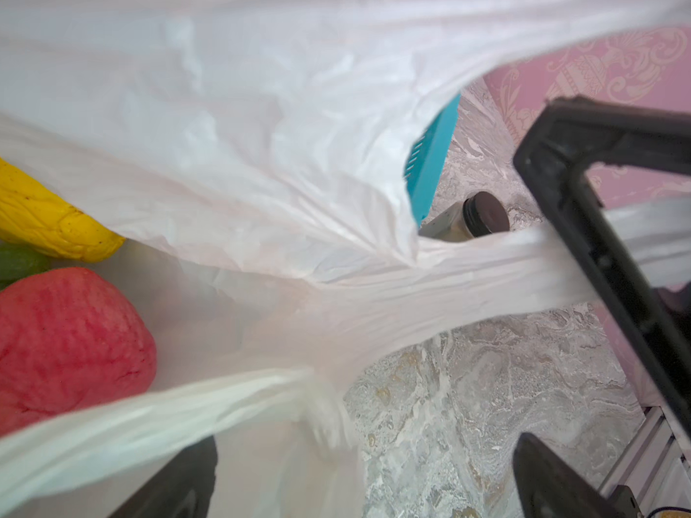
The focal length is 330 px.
<question>What depth would a depth sensor at the camera report for the spot at pixel column 627, row 297 (millimetres)? Format: JSON</question>
<answer>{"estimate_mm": 70}</answer>
<question>If I drew a straight line from the spot at pixel column 662, row 71 to the spot at pixel column 627, row 297, how long would it be (millimetres)? Format: JSON</question>
<answer>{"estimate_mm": 653}</answer>
<question>What is the depth value of the spot at pixel column 662, row 71 (millimetres)? Format: JSON</question>
<answer>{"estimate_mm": 480}</answer>
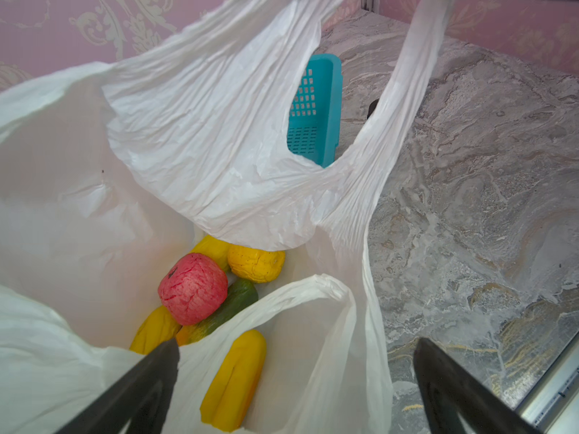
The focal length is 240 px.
<question>What depth would a depth sensor at the camera report for the spot at pixel column 566, row 89 (millimetres)? Format: JSON</question>
<answer>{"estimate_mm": 398}</answer>
<question>If I drew a straight line from the spot at pixel column 464, row 166 to the spot at pixel column 487, row 70, how long would it be (millimetres)? Format: JSON</question>
<answer>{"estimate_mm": 240}</answer>
<question>What is the depth value of the spot at pixel column 420, row 139 (millimetres)? Format: JSON</question>
<answer>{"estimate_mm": 413}</answer>
